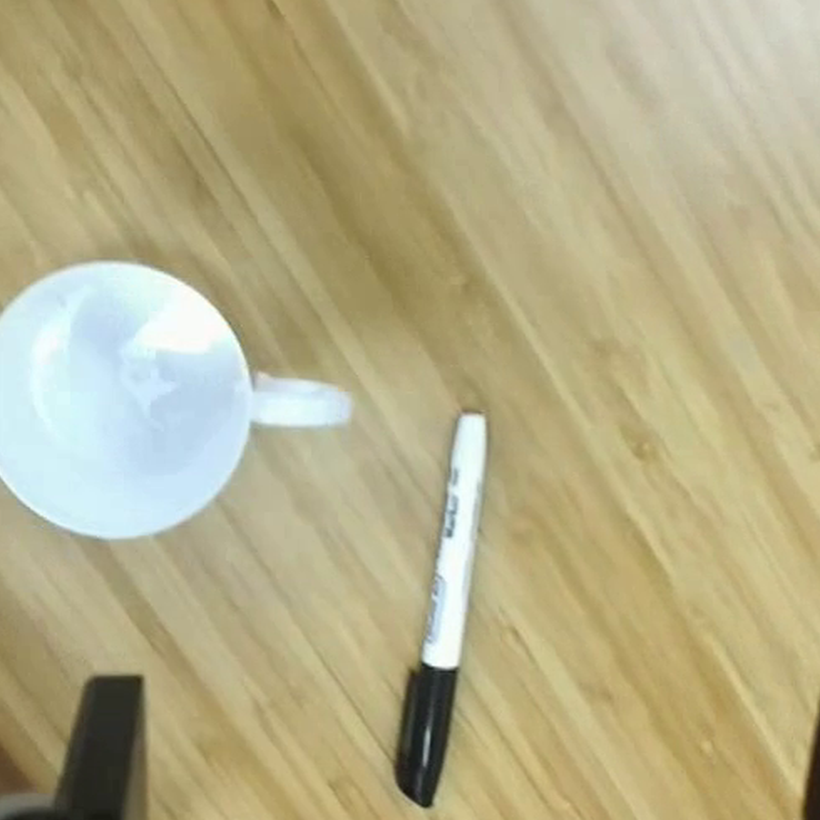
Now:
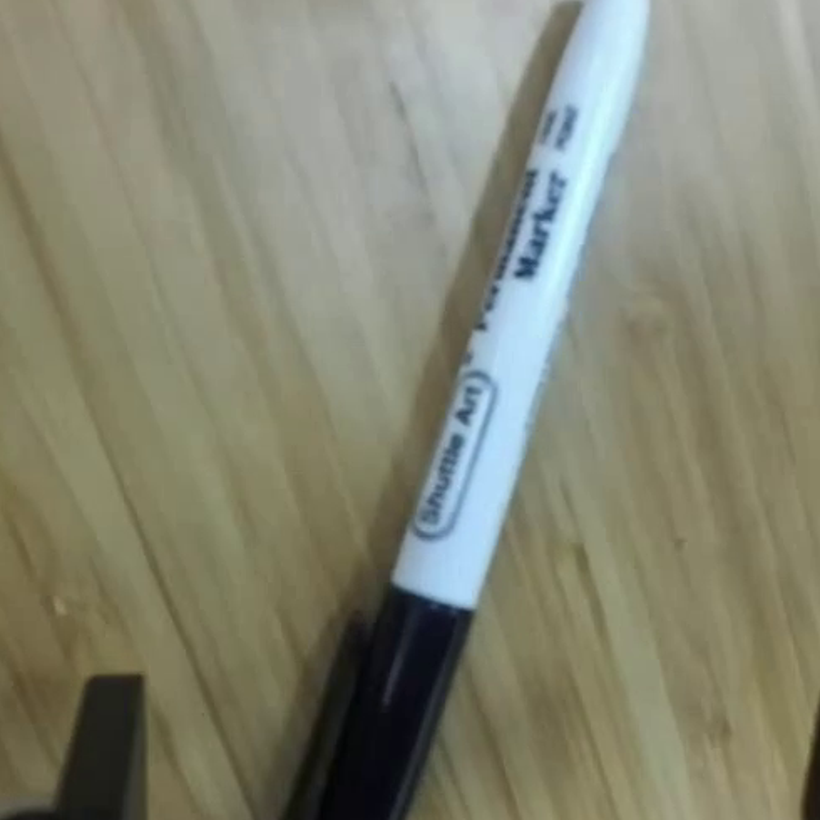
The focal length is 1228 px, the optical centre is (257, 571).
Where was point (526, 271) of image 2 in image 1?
[450, 534]
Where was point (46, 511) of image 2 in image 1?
[281, 651]
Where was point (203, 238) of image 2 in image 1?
[322, 543]
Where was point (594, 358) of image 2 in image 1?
[501, 551]
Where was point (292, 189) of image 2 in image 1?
[353, 517]
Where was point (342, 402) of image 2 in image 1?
[390, 590]
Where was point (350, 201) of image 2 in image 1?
[378, 516]
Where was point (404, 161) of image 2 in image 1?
[397, 495]
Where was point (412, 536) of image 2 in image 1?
[426, 640]
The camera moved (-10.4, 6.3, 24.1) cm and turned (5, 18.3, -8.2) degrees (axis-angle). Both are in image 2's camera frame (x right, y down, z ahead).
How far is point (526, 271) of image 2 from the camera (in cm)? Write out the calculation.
Match in image 1: (450, 534)
Lens distortion: small
With the camera's turn undone = (450, 534) rotated by (-5, -18.3, 8.2) degrees = (51, 641)
Parallax in x = 51 − 526 = -475 px
Pixels from centre = 51 − 257 = -206 px
Depth = (focal length × move right − pixels from centre × move ahead) / parallax = (1228 × (-10.4) − (-206) × 24.1) / (-475) = (-12771.2 − (-4964.6)) / (-475) = -7806.6 / (-475) = 16.4 cm
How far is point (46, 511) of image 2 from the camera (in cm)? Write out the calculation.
Match in image 1: (281, 651)
Lens distortion: small
With the camera's turn undone = (281, 651) rotated by (-5, -18.3, 8.2) degrees = (-144, 740)
Parallax in y = 740 − 511 = 229 px
Pixels from centre = 740 − 571 = 169 px
Depth = (focal length × move down − pixels from centre × move ahead) / parallax = (1228 × 6.3 − 169 × 24.1) / 229 = (7736.4 − 4072.9) / 229 = 3663.5 / 229 = 16.0 cm
